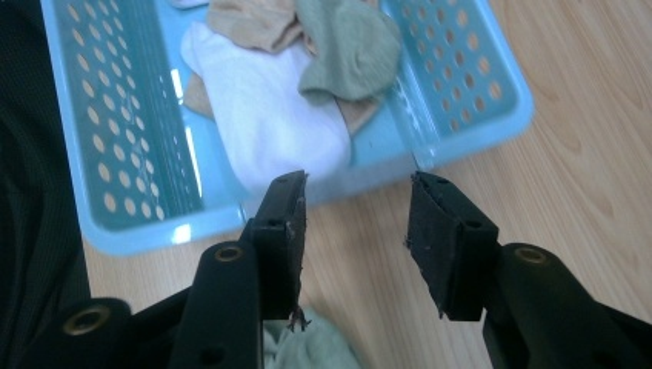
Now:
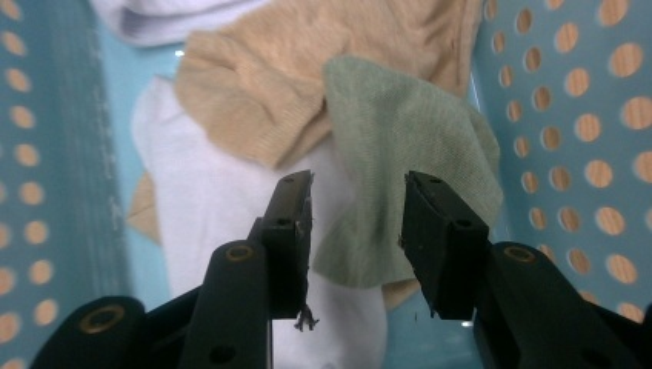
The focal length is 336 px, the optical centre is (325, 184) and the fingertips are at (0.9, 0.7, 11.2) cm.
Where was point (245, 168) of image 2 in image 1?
[253, 53]
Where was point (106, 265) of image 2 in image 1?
[171, 132]
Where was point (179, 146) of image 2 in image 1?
[213, 49]
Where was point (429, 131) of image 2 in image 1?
[355, 18]
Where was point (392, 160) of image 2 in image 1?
[337, 37]
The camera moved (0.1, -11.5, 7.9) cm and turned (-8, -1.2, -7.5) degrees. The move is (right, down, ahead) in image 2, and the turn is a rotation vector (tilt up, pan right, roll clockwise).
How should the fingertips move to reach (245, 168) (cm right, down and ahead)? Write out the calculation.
Same point in image 1: (253, 53)
Lens distortion: small
Without the rotation = (253, 53) rotated by (8, 1.2, 7.5) degrees = (278, -12)
Parallax in y = -12 − 168 = -180 px
Pixels from centre = -12 − 184 = -196 px
Depth = (focal length × move down − pixels from centre × move ahead) / parallax = (336 × (-11.5) − (-196) × 7.9) / (-180) = (-3864 − (-1548.4)) / (-180) = -2315.6 / (-180) = 12.9 cm
Right of the camera = (x − centre x) × depth / focal length = (245 − 325) × 12.9 / 336 = -3.1 cm
Down from the camera = (y − centre y) × depth / focal length = (168 − 184) × 12.9 / 336 = -0.6 cm
From the fingertips = (right, down, depth) − fingertips = (-3.1, -0.6, 12.9) − (0.9, 0.7, 11.2) = (-4.0, -1.3, 1.7) cm
If I closed now, would that point be between the fingertips? no
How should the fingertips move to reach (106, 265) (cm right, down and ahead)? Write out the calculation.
Same point in image 1: (171, 132)
Lens distortion: small
Without the rotation = (171, 132) rotated by (8, 1.2, 7.5) degrees = (185, 63)
Parallax in y = 63 − 265 = -202 px
Pixels from centre = 63 − 184 = -121 px
Depth = (focal length × move down − pixels from centre × move ahead) / parallax = (336 × (-11.5) − (-121) × 7.9) / (-202) = (-3864 − (-955.9)) / (-202) = -2908.1 / (-202) = 14.4 cm
Right of the camera = (x − centre x) × depth / focal length = (106 − 325) × 14.4 / 336 = -9.4 cm
Down from the camera = (y − centre y) × depth / focal length = (265 − 184) × 14.4 / 336 = 3.5 cm
From the fingertips = (right, down, depth) − fingertips = (-9.4, 3.5, 14.4) − (0.9, 0.7, 11.2) = (-10.3, 2.8, 3.2) cm
If I closed now, would that point be between the fingertips? no
